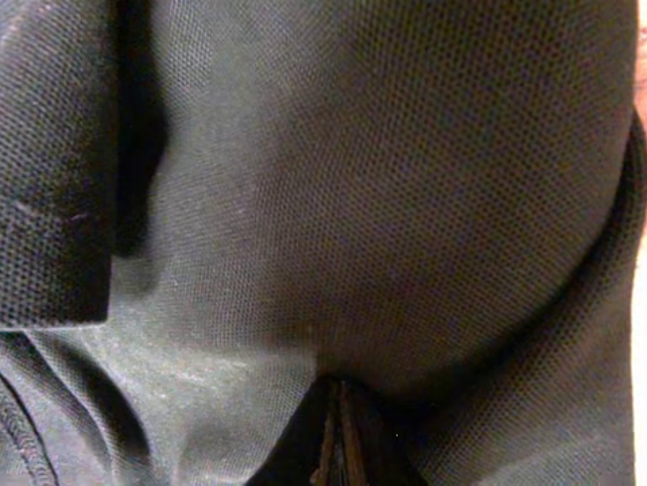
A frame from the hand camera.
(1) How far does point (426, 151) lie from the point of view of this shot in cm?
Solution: 7.8
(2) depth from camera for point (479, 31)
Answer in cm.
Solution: 7.0
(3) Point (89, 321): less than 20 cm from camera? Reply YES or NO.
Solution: YES
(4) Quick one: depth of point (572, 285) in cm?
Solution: 8.3
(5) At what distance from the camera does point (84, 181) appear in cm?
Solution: 9.6
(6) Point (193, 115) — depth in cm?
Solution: 9.9
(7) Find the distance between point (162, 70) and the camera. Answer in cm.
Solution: 10.0
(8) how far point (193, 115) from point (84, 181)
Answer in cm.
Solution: 2.7
